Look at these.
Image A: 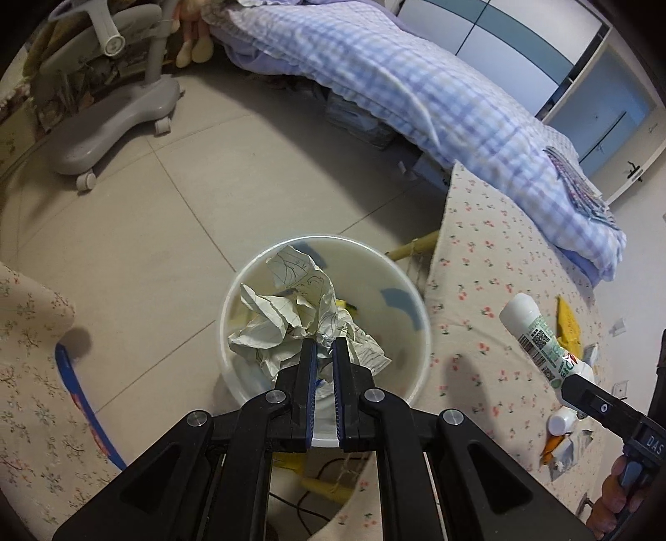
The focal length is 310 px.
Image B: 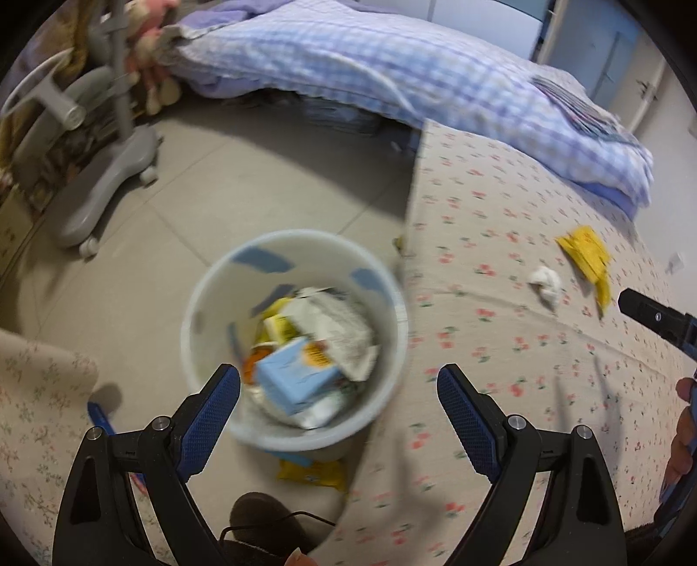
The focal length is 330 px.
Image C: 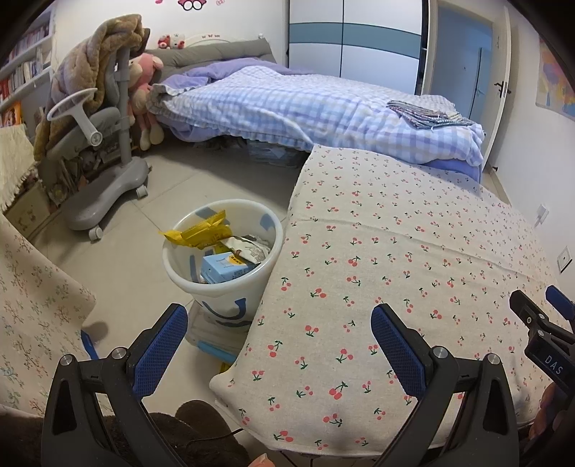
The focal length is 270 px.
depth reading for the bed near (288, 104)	649 mm
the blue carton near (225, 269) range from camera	303 mm
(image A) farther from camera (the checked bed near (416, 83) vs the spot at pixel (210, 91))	the spot at pixel (210, 91)
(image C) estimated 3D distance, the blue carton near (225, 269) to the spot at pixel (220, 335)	170 mm
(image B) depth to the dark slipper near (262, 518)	305 mm
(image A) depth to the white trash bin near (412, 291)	235 mm
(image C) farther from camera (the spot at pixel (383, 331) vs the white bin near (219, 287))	the white bin near (219, 287)
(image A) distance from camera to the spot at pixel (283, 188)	644 mm
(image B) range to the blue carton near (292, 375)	206 mm
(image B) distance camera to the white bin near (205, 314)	222 mm
